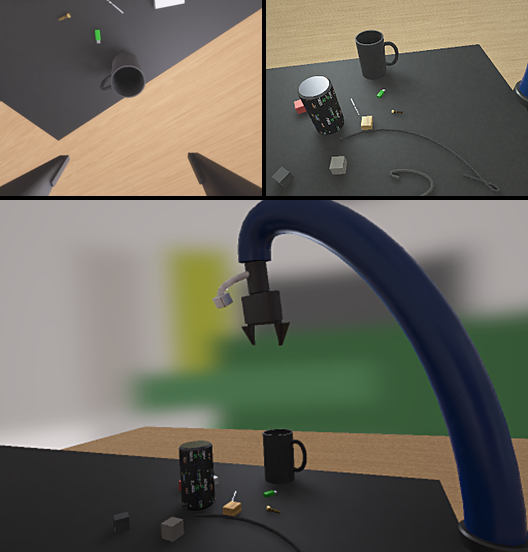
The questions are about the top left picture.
In the left-right direction, the block is displaced from the claw by 2.8 inches to the right.
The fingertips would draw even with the block after a forward move of 11.3 inches.
Seen from the hand camera, aiming at the block calls for a shift up.
